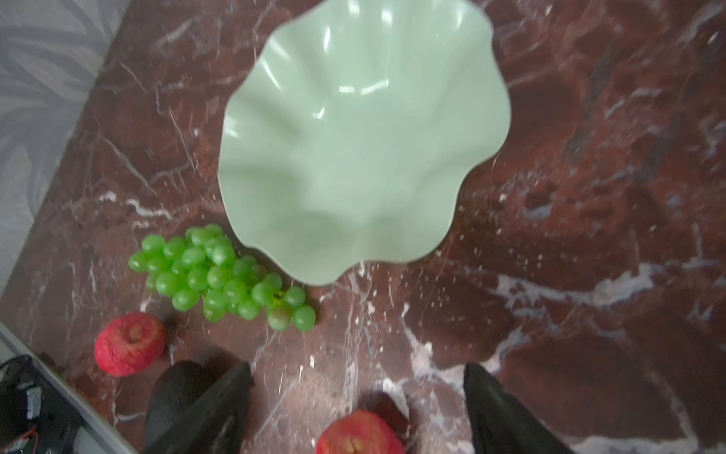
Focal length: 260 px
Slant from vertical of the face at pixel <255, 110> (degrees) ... 40
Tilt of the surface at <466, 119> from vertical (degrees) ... 36
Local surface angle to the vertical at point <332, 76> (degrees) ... 36
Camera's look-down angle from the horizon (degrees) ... 66
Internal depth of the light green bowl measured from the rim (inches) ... 2.3
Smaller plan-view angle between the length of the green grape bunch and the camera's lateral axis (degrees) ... 17
